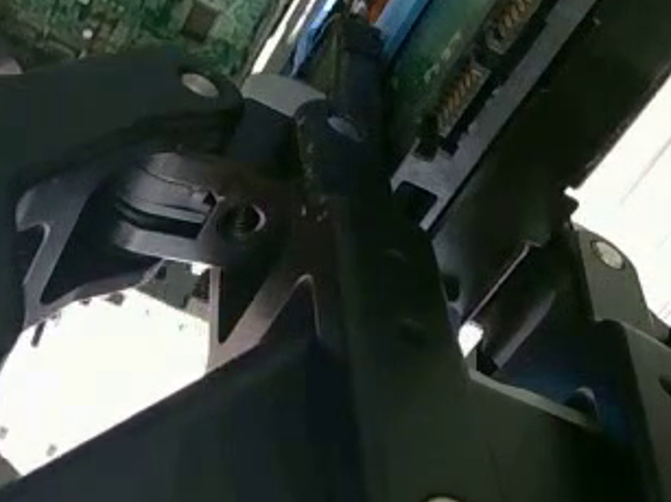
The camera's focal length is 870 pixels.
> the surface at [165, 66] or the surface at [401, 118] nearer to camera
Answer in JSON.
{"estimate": "surface at [165, 66]"}
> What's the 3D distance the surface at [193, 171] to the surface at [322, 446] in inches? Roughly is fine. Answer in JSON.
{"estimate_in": 2}
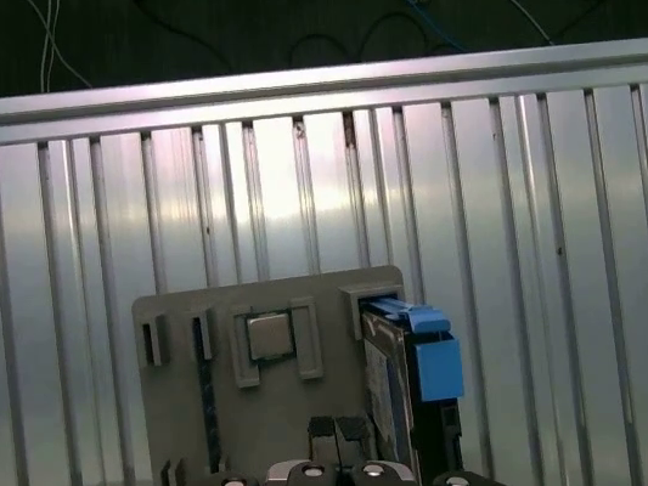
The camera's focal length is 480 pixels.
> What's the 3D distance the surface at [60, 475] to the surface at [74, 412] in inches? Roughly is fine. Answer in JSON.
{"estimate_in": 2}
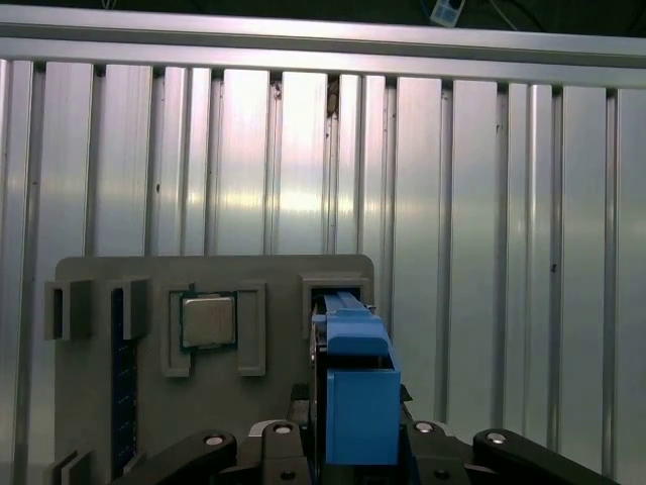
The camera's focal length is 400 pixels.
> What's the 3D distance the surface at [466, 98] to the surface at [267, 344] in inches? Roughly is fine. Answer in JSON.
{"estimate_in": 9}
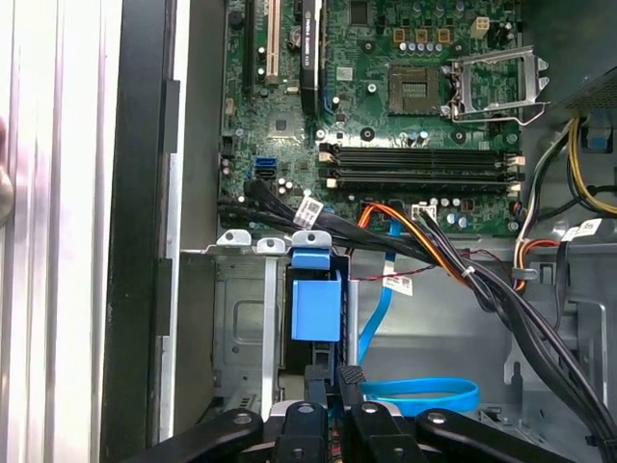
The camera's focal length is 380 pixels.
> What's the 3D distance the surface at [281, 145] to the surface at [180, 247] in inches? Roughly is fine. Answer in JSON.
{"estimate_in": 7}
